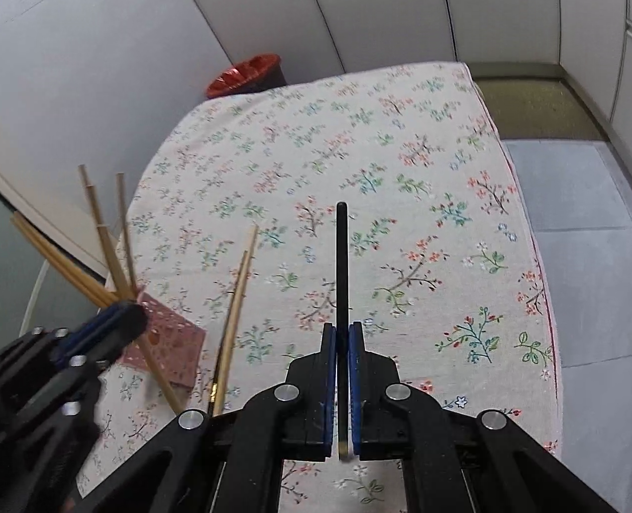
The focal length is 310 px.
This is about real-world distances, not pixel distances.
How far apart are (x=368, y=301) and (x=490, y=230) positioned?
0.13 metres

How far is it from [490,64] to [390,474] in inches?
45.96

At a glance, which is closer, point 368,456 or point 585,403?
point 368,456

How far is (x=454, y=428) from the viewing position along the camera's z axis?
0.213 ft

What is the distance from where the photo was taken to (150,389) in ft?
1.02

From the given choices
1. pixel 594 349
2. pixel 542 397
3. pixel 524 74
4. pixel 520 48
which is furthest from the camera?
pixel 524 74

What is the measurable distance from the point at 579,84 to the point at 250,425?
1.17m

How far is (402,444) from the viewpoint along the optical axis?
62 millimetres

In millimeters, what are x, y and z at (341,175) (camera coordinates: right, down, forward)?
(30, -99, 367)

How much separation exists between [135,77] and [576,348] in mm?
1186

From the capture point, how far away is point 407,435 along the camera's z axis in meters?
0.06

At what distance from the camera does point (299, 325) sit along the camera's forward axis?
0.28m

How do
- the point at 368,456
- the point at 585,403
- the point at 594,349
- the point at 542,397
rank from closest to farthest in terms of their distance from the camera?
the point at 368,456 < the point at 542,397 < the point at 585,403 < the point at 594,349

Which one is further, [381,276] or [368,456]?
[381,276]

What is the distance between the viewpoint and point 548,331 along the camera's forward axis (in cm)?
18.5

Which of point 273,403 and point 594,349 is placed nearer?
point 273,403

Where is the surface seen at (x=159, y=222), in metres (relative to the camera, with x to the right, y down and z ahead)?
(-0.270, -0.057, 0.479)

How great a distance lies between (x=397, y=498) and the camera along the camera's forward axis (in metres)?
0.17

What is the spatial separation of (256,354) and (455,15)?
1.06 m

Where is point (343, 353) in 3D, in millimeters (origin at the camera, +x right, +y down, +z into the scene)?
(10, 36, 111)

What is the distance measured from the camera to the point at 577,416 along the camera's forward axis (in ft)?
1.08

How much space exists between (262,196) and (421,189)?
208 millimetres

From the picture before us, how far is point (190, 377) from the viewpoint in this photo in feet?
0.95
